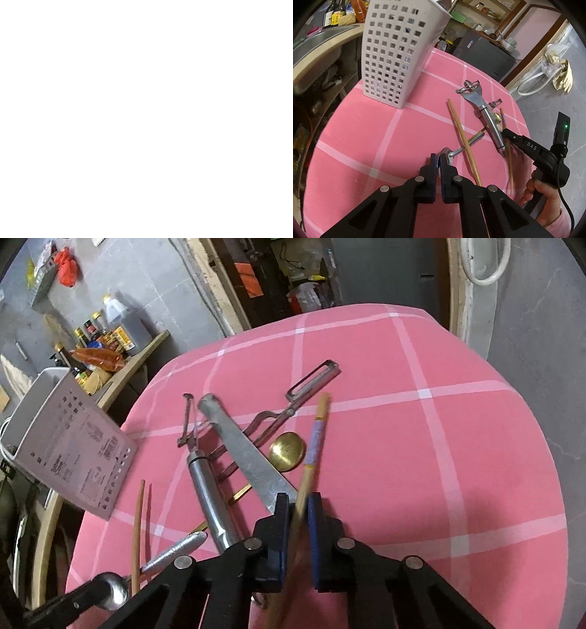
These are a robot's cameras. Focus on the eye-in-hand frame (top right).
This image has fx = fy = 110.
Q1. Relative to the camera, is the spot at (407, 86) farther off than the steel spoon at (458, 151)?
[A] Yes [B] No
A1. B

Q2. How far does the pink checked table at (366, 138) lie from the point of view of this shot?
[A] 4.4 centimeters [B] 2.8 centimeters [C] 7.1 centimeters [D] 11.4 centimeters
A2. D

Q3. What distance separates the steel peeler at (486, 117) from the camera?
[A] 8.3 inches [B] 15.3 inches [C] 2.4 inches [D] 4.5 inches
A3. A

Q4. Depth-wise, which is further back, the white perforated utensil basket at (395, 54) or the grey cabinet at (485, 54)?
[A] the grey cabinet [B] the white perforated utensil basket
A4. A

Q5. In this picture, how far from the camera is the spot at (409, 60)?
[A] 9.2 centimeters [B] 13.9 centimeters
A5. A

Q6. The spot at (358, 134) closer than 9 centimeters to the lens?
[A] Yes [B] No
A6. B

